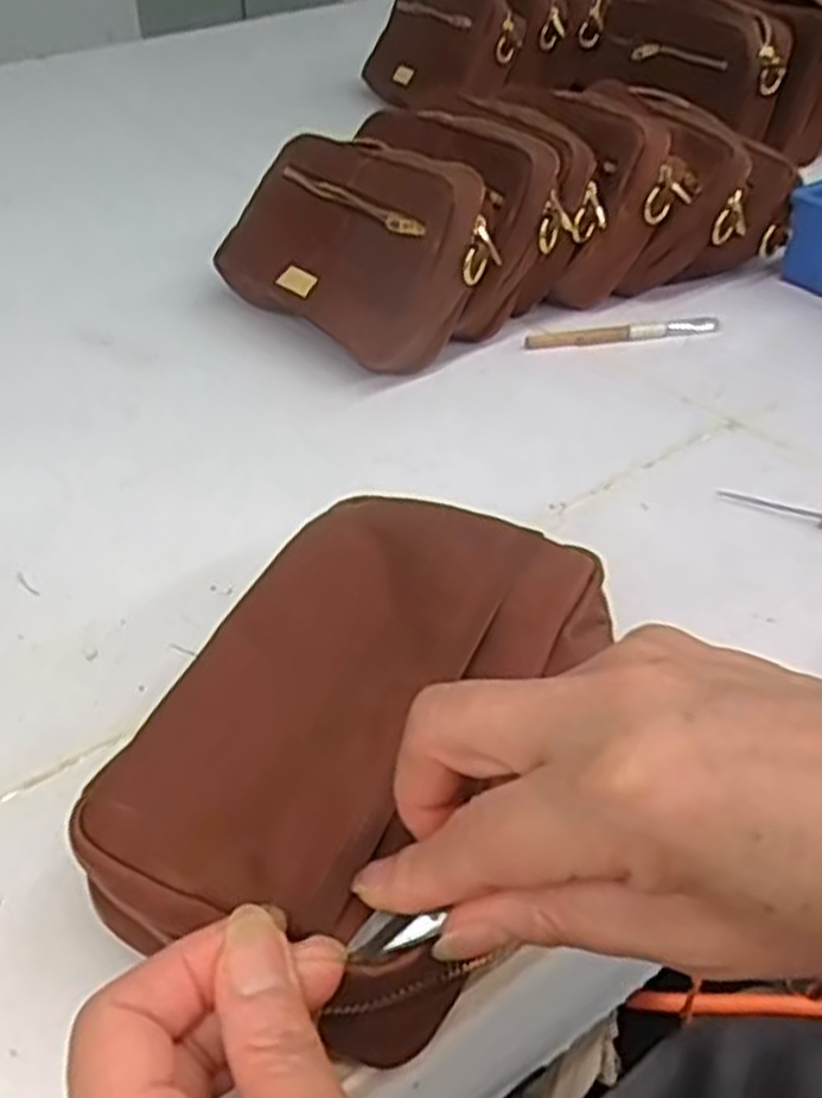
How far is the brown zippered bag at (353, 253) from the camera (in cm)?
61.6
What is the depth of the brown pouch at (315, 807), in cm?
31.8
